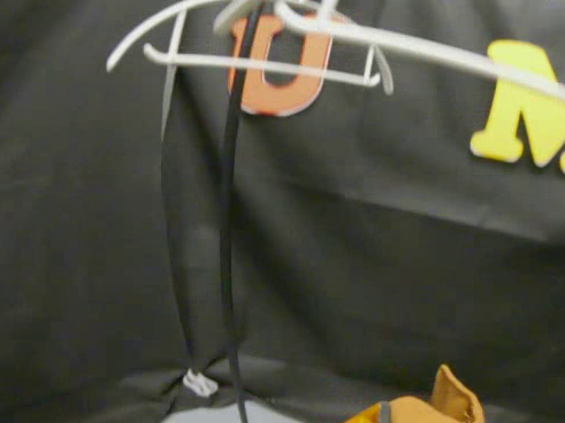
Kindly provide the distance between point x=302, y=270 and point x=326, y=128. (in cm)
Around 37.8cm.

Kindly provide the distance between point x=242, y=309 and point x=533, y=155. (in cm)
Around 83.1cm.

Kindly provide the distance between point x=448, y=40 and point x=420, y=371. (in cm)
Around 89.0cm.

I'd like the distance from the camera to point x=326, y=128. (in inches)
I'd estimate 29.9in.

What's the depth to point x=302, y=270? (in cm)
86.9cm or so.

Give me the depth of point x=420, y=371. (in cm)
Depth: 79.7cm.

